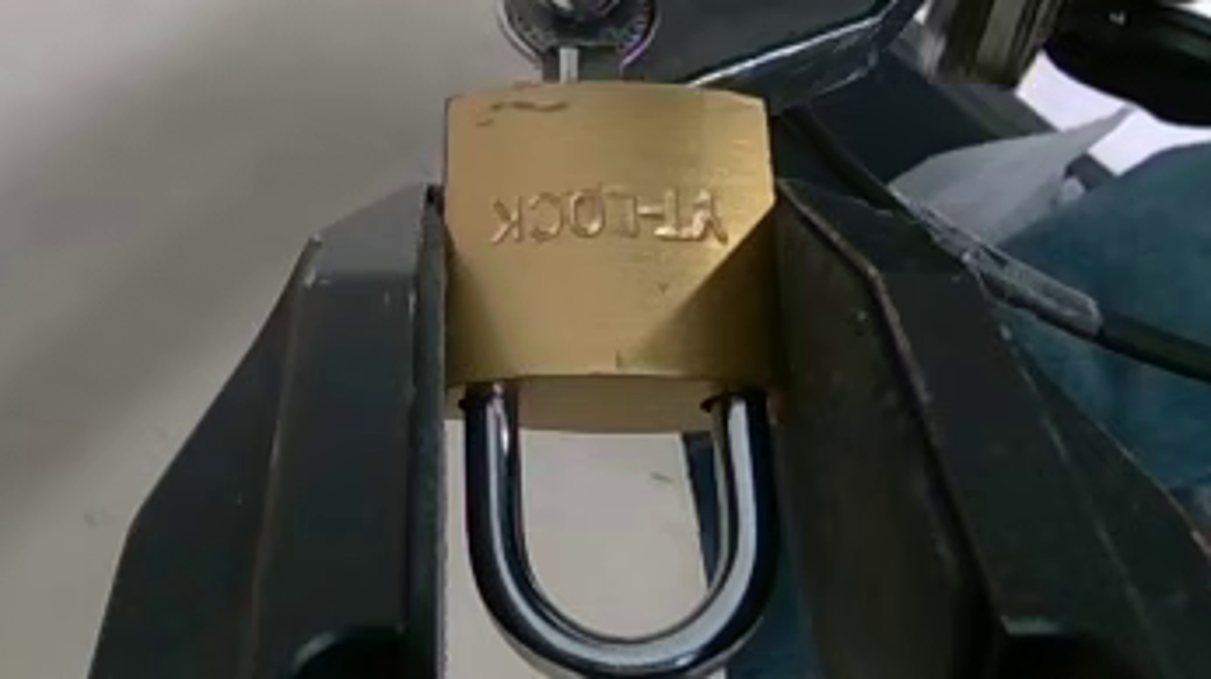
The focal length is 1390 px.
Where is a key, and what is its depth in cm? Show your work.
Location: (579, 1)
Edge pixels: (502, 7), (656, 7)
Apparent span = 656 - 502 = 154 px
Physical span: about 1.3 cm
Depth = focal length * physical span / apparent span = 1390 * 1.3 / 154 = 11.7 cm
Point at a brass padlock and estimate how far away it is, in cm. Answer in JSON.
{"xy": [607, 285], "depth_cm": 9.5}
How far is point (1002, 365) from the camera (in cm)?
7.3
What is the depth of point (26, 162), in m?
0.28
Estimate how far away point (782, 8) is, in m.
0.13
